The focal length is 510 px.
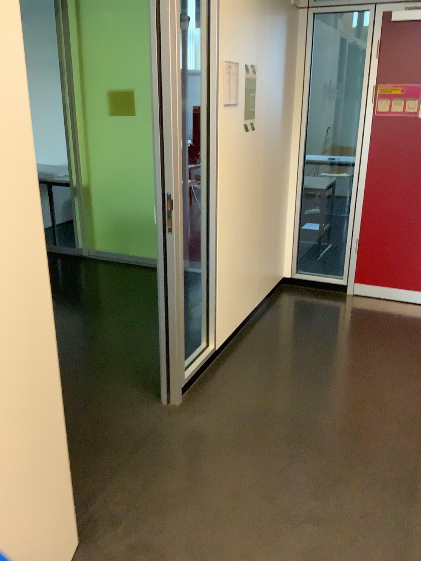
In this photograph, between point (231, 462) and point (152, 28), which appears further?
point (231, 462)

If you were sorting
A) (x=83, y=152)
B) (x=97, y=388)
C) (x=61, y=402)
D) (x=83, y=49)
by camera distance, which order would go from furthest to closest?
(x=83, y=152)
(x=83, y=49)
(x=97, y=388)
(x=61, y=402)

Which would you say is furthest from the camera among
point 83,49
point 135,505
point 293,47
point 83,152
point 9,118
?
point 83,152

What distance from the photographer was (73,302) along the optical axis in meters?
4.05

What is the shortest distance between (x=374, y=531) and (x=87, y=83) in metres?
4.23

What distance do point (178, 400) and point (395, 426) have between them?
3.62 feet

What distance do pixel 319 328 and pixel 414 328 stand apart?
674mm

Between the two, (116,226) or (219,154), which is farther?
(116,226)

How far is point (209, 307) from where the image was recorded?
3019 millimetres

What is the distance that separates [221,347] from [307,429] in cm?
93

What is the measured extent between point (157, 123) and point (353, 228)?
7.57 ft

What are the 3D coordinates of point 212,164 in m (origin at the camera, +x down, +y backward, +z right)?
(-0.62, -2.68, 0.01)

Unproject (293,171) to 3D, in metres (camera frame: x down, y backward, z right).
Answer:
(-0.88, -4.05, 0.66)

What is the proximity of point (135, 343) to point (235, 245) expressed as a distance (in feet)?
3.04

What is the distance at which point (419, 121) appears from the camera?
11.8 ft

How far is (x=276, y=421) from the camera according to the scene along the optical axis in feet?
8.30

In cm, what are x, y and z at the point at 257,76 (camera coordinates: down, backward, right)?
(-127, -313, 29)

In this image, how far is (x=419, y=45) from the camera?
3473mm

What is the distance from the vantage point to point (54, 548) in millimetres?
1619

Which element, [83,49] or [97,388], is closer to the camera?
[97,388]

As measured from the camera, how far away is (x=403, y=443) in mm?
2367

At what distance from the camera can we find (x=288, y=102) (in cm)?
389

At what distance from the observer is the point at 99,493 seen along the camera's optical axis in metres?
2.06
